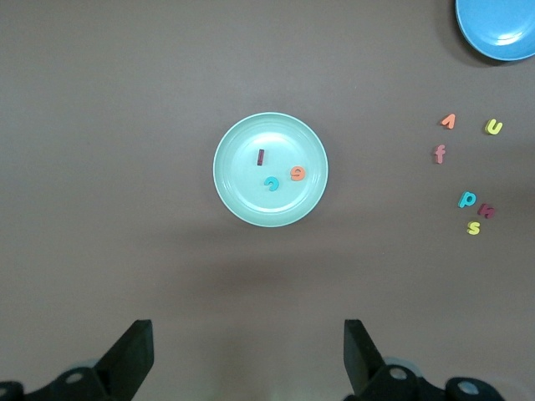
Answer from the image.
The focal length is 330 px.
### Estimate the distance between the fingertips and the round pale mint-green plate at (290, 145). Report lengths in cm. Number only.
43.9

